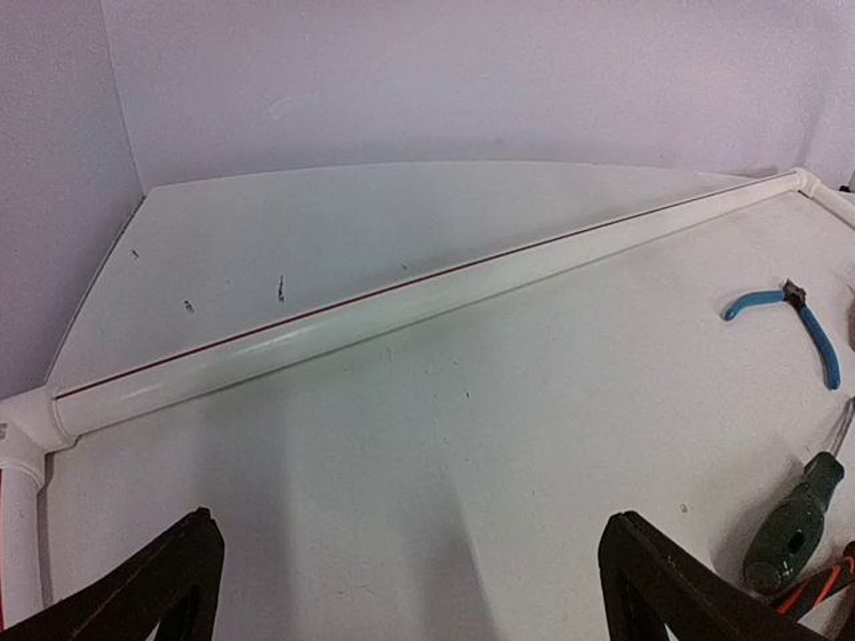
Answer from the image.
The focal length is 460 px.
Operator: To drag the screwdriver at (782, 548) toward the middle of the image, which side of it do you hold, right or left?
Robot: Left.
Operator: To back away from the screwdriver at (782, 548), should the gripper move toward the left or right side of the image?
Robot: Left.
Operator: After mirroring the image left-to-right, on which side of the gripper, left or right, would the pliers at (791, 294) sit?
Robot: Left.
